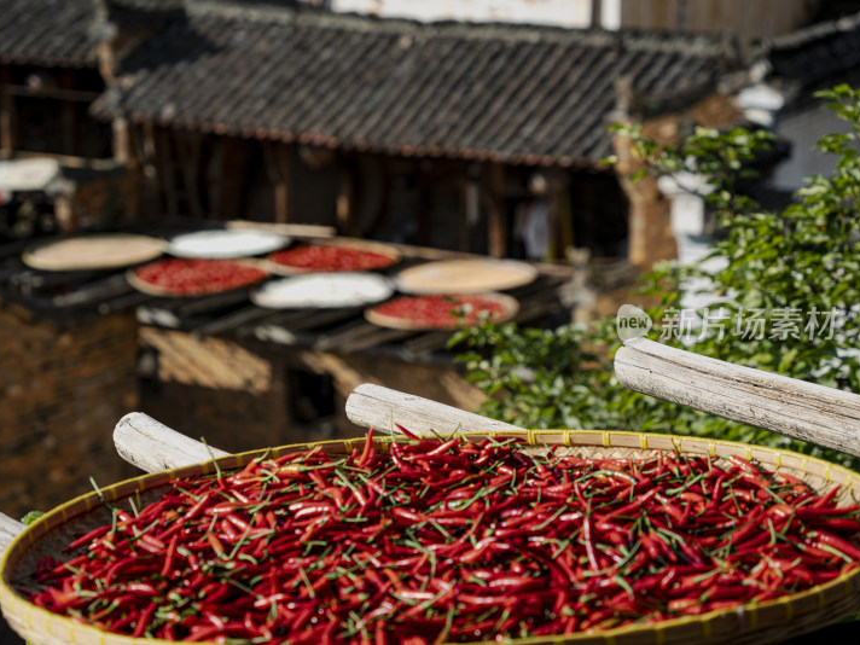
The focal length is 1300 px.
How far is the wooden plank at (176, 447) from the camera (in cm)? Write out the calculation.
Opposite edges: (128, 413), (222, 457)
True size ≈ 33.3 cm
Size in pixels = √((222 − 128)² + (457 − 413)²) = 104 px
Depth = focal length × true size ÷ size in pixels = 1300 × 33.3 ÷ 104 = 416.2 cm
